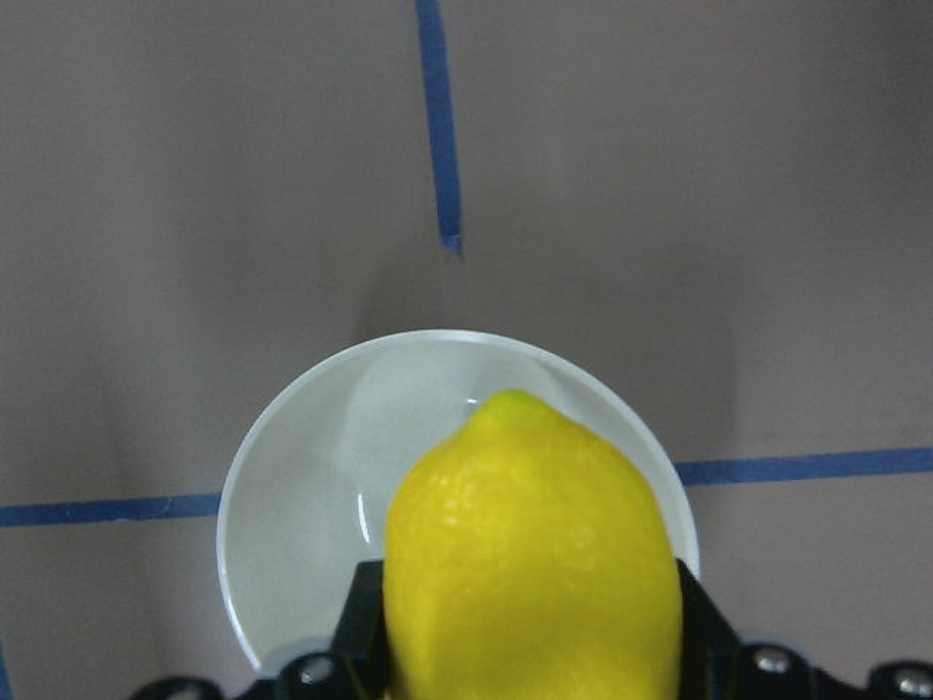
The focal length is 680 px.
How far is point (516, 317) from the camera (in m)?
0.267
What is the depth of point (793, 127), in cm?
24.6
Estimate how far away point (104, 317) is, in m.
0.287
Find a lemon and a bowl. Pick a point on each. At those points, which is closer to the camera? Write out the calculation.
Lemon: at (532, 589), depth ≈ 13.0 cm
Bowl: at (322, 460), depth ≈ 26.0 cm
Depths: 13.0 < 26.0
Closer to the camera: lemon
